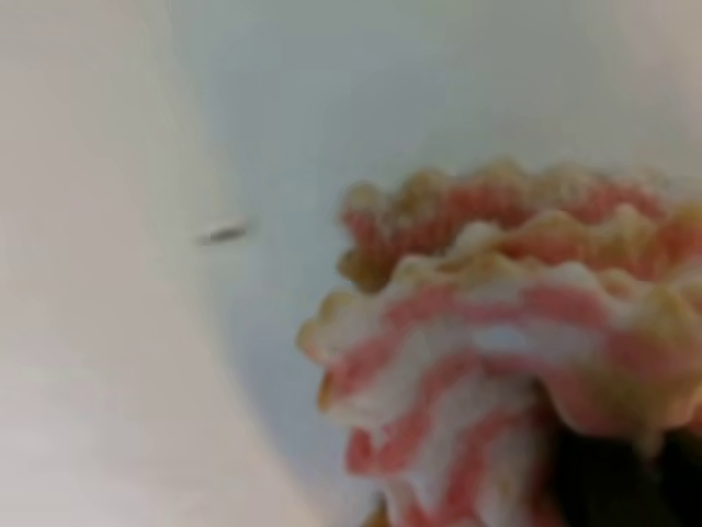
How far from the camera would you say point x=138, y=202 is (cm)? Approx. 13 cm.
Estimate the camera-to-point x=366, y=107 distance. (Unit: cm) Approx. 12 cm.
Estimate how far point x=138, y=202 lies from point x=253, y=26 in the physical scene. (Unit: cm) Approx. 4 cm.
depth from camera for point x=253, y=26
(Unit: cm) Approx. 12 cm.
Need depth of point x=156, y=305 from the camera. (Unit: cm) Approx. 13 cm.
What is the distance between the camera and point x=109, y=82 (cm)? Approx. 12 cm.
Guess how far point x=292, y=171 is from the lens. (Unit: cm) Approx. 13 cm.
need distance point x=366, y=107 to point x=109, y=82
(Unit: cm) Approx. 5 cm.
